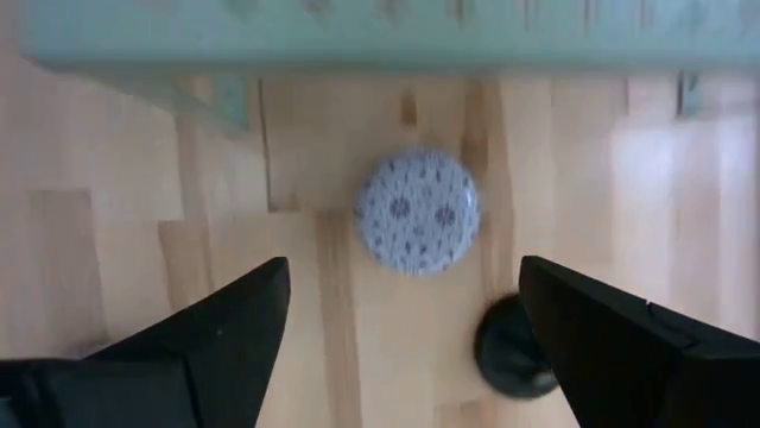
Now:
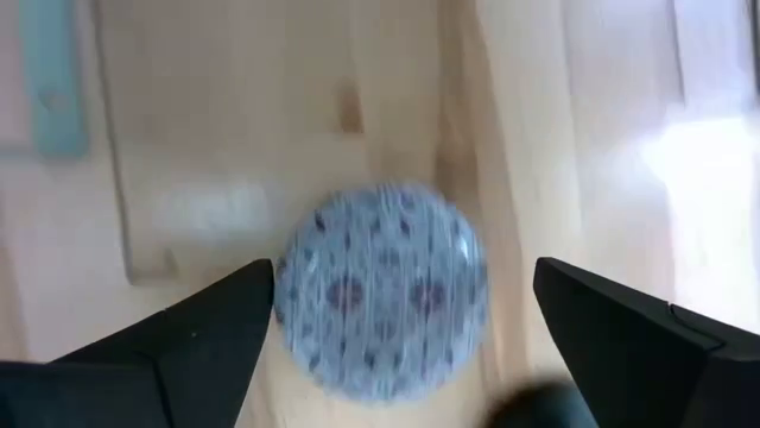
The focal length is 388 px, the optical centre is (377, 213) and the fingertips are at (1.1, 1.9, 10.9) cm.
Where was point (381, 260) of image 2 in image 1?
[422, 192]
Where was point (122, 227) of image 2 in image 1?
[267, 175]
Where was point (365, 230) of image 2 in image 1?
[416, 174]
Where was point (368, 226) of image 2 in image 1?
[418, 172]
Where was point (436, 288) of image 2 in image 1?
[450, 212]
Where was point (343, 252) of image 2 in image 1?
[403, 184]
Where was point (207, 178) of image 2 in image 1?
[318, 146]
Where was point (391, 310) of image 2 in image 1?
[423, 221]
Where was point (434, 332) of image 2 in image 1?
[445, 237]
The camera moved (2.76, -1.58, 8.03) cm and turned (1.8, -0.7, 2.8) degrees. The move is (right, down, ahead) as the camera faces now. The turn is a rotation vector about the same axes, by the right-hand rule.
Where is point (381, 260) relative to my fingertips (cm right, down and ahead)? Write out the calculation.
Same point in image 1: (422, 192)
Lens distortion: small
With the camera's turn undone = (422, 192) rotated by (-1.8, 0.7, -2.8) degrees = (426, 202)
Parallax in y = 202 - 260 = -58 px
Pixels from centre = 202 - 213 = -11 px
Depth = (focal length * move down - pixels from centre * move ahead) / parallax = (388 * (-1.58) - (-11) * 8.03) / (-58) = (-613.04 - (-88.33)) / (-58) = -524.71 / (-58) = 9.0 cm
Right of the camera = (x - centre x) * depth / focal length = (381 - 377) * 9.0 / 388 = 0.1 cm
Down from the camera = (y - centre y) * depth / focal length = (260 - 213) * 9.0 / 388 = 1.1 cm
Offset = (right, down, depth) - fingertips = (0.1, 1.1, 9.0) - (1.1, 1.9, 10.9) = (-1.0, -0.8, -1.9) cm
Is that point where the fingertips would close? maybe
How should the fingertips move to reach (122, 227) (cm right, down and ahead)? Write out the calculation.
Same point in image 1: (267, 175)
Lens distortion: small
With the camera's turn undone = (267, 175) rotated by (-1.8, 0.7, -2.8) degrees = (271, 193)
Parallax in x = 271 - 122 = 149 px
Pixels from centre = 271 - 377 = -106 px
Depth = (focal length * move right - pixels from centre * move ahead) / parallax = (388 * 2.76 - (-106) * 8.03) / 149 = (1070.88 - (-851.18)) / 149 = 1922.06 / 149 = 12.9 cm
Right of the camera = (x - centre x) * depth / focal length = (122 - 377) * 12.9 / 388 = -8.5 cm
Down from the camera = (y - centre y) * depth / focal length = (227 - 213) * 12.9 / 388 = 0.5 cm
Offset = (right, down, depth) - fingertips = (-8.5, 0.5, 12.9) - (1.1, 1.9, 10.9) = (-9.6, -1.4, 2.0) cm
Is that point where the fingertips would close? no
